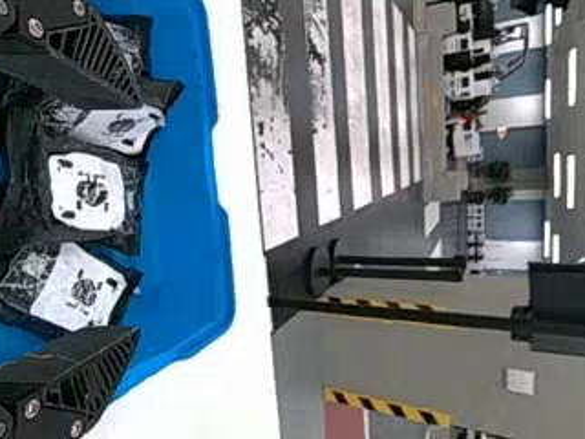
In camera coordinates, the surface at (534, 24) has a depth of 11.06 meters.
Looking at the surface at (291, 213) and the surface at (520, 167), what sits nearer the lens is the surface at (291, 213).
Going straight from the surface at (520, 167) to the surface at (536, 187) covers 0.74 meters.
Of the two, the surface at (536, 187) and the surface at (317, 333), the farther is the surface at (536, 187).
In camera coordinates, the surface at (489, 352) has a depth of 2.17 meters.
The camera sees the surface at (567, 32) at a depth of 8.58 meters.
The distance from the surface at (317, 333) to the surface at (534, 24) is 12.39 meters.
